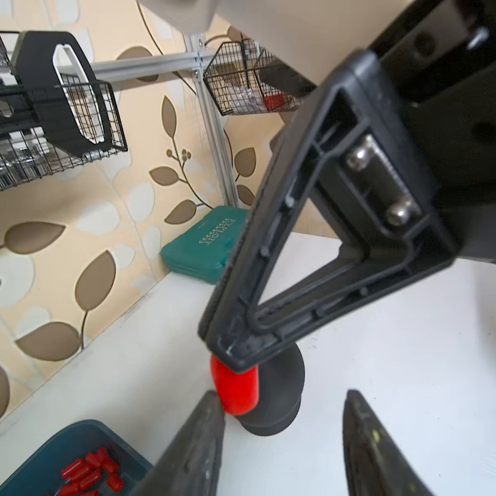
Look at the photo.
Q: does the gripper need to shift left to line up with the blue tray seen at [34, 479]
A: Yes
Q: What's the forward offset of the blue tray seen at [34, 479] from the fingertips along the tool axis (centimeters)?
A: 10.9 cm
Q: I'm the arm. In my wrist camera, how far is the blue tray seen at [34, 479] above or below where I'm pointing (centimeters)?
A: Down 28.1 cm
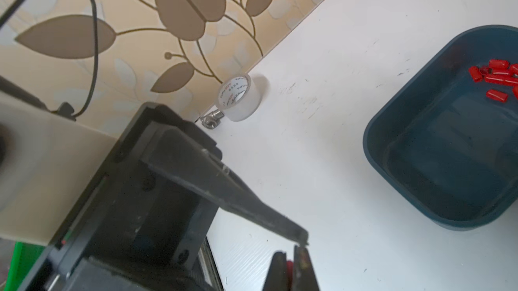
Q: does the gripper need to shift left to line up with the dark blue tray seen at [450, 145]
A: No
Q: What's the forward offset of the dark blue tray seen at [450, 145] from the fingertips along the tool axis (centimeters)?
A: 24.2 cm
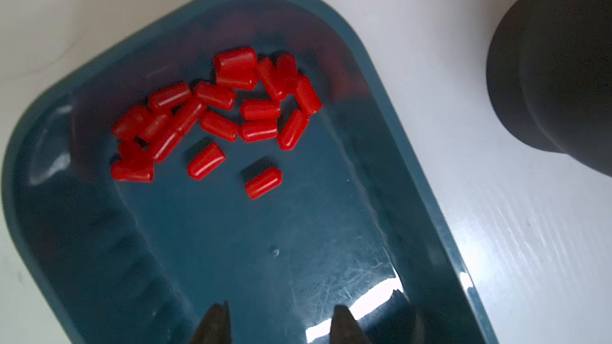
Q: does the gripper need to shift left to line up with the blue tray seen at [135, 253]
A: Yes
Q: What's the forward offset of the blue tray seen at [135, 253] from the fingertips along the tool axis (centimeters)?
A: 7.4 cm
